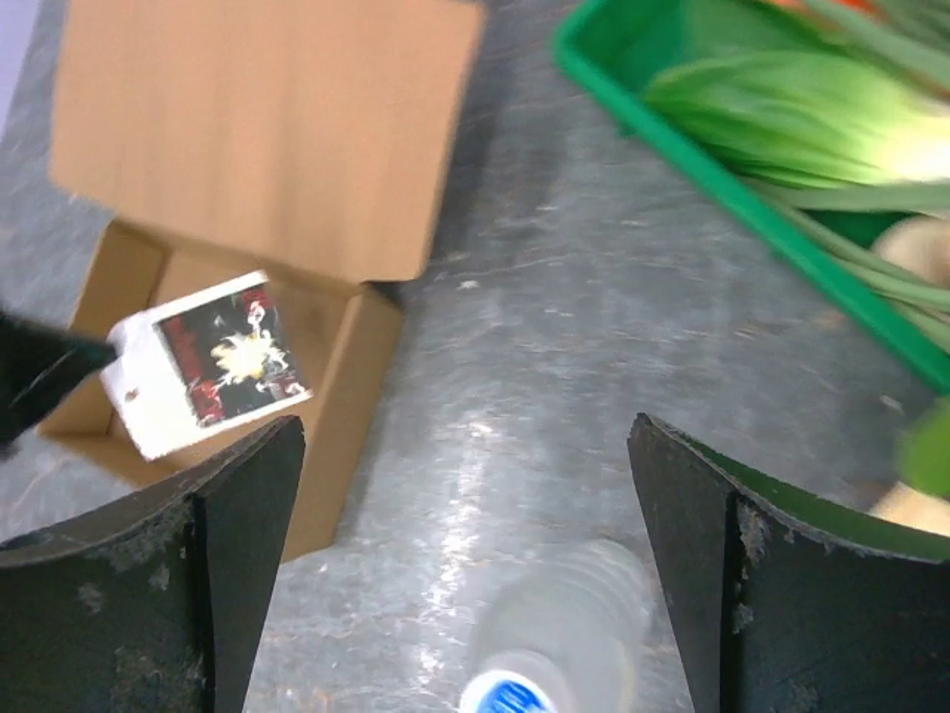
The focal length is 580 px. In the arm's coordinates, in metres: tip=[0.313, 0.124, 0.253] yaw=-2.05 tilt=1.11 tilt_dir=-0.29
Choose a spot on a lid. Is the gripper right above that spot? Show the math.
Lid: pixel (520, 682)
Going straight down, the gripper lands at: (599, 454)
Offset right in the picture ≈ 0.002 m
Offset up in the picture ≈ -0.072 m
Picture right, in the arm's axes = (cos(yaw), sin(yaw)) = (cos(-2.05), sin(-2.05)) = (-0.461, -0.887)
Picture up, in the arm's axes = (-sin(yaw), cos(yaw)) = (0.887, -0.461)
Move = offset right × picture right + offset up × picture up = 0.002 × (-0.461, -0.887) + (-0.072) × (0.887, -0.461) = (-0.065, 0.031) m
Goal = tip + move = (0.313, 0.124) + (-0.065, 0.031) = (0.248, 0.155) m
Length of the move = √((-0.065)² + 0.031²) = 0.072 m
Lined up (within 0.02 m)? 0.072 ≥ 0.02, so no
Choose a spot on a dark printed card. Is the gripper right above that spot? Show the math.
Dark printed card: pixel (226, 345)
Going straight down, the gripper lands at: (599, 454)
Offset right in the picture ≈ -0.235 m
Offset up in the picture ≈ 0.075 m
Picture right, in the arm's axes = (cos(yaw), sin(yaw)) = (cos(-2.05), sin(-2.05)) = (-0.461, -0.887)
Picture up, in the arm's axes = (-sin(yaw), cos(yaw)) = (0.887, -0.461)
Move = offset right × picture right + offset up × picture up = -0.235 × (-0.461, -0.887) + 0.075 × (0.887, -0.461) = (0.175, 0.174) m
Goal = tip + move = (0.313, 0.124) + (0.175, 0.174) = (0.488, 0.298) m
Length of the move = √(0.175² + 0.174²) = 0.247 m
Lined up (within 0.02 m)? 0.247 ≥ 0.02, so no
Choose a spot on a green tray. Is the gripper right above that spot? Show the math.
Green tray: pixel (615, 43)
Going straight down, the gripper lands at: (599, 454)
Offset right in the picture ≈ 0.030 m
Offset up in the picture ≈ 0.266 m
Picture right, in the arm's axes = (cos(yaw), sin(yaw)) = (cos(-2.05), sin(-2.05)) = (-0.461, -0.887)
Picture up, in the arm's axes = (-sin(yaw), cos(yaw)) = (0.887, -0.461)
Move = offset right × picture right + offset up × picture up = 0.030 × (-0.461, -0.887) + 0.266 × (0.887, -0.461) = (0.222, -0.149) m
Goal = tip + move = (0.313, 0.124) + (0.222, -0.149) = (0.535, -0.025) m
Length of the move = √(0.222² + (-0.149)²) = 0.267 m
Lined up (within 0.02 m)? 0.267 ≥ 0.02, so no
